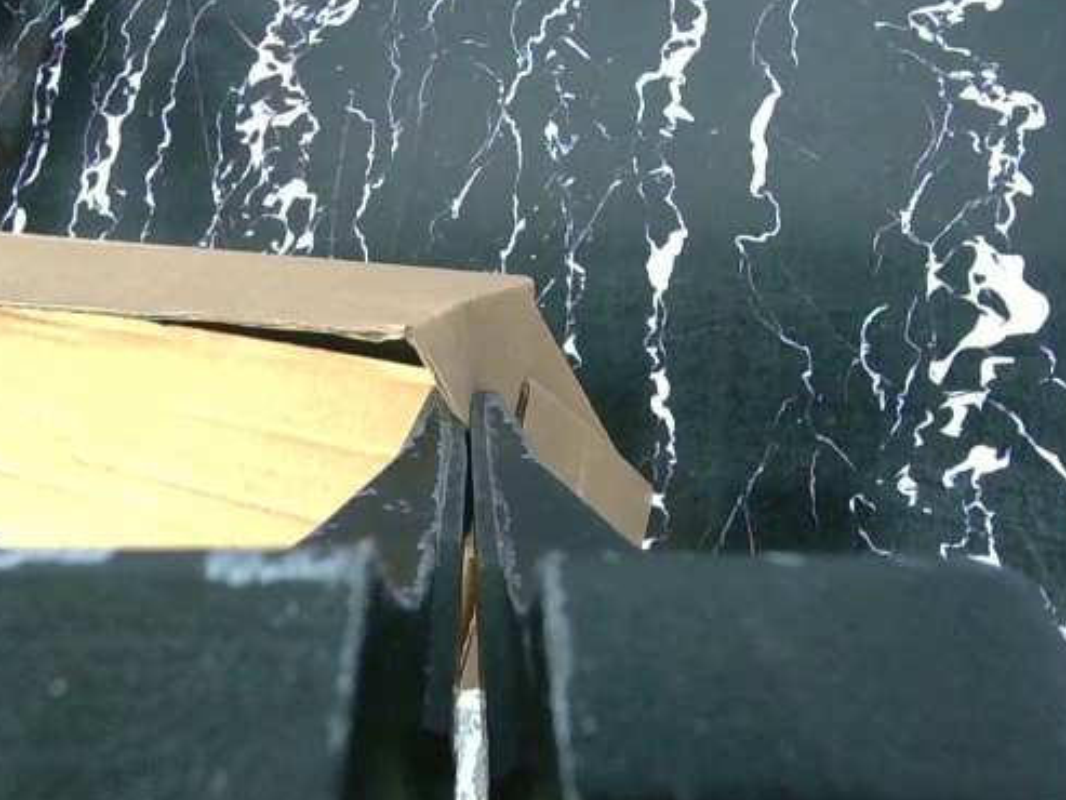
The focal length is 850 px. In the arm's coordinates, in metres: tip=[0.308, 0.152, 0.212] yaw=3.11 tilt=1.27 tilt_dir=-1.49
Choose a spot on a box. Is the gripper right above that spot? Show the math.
Box: pixel (1, 388)
Where the gripper would land: (650, 531)
Offset right in the image ≈ -0.162 m
Offset up in the image ≈ 0.032 m
Image right, in the arm's axes = (cos(yaw), sin(yaw)) = (cos(3.11), sin(3.11)) = (-1.000, 0.032)
Image up, in the arm's axes = (-sin(yaw), cos(yaw)) = (-0.032, -1.000)
Move = offset right × image right + offset up × image up = -0.162 × (-1.000, 0.032) + 0.032 × (-0.032, -1.000) = (0.161, -0.037) m
New position = tip + move = (0.308, 0.152) + (0.161, -0.037) = (0.469, 0.115) m
Distance to move = √(0.161² + (-0.037)²) = 0.165 m
Lined up (within 0.02 m)? 0.165 ≥ 0.02, so no
